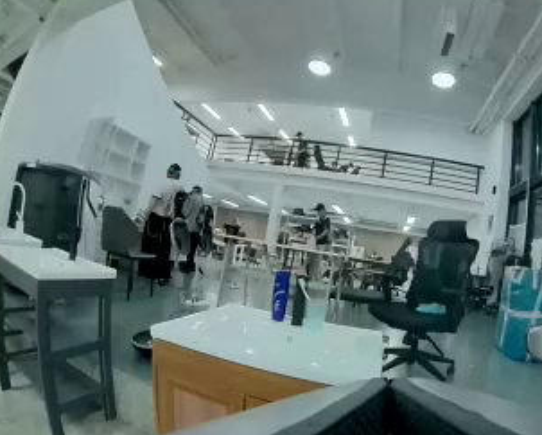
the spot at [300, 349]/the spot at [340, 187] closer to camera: The spot at [300, 349].
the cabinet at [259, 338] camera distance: 0.76 meters.
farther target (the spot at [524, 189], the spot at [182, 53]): The spot at [182, 53].
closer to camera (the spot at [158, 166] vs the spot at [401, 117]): The spot at [158, 166].
